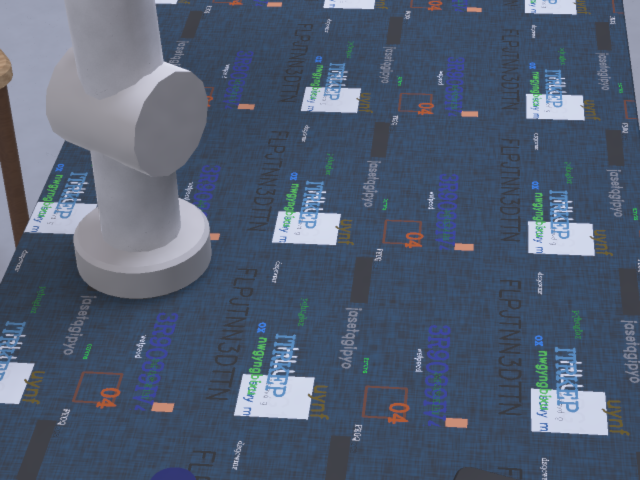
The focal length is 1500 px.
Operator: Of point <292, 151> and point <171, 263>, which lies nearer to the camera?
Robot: point <171, 263>
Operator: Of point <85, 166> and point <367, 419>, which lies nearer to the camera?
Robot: point <367, 419>
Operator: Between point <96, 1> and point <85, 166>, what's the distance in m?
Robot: 0.35 meters
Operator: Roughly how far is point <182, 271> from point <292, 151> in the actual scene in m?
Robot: 0.24 meters
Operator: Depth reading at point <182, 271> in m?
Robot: 1.29 meters
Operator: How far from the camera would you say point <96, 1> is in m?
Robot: 1.15 meters
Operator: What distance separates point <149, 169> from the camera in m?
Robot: 1.22 meters
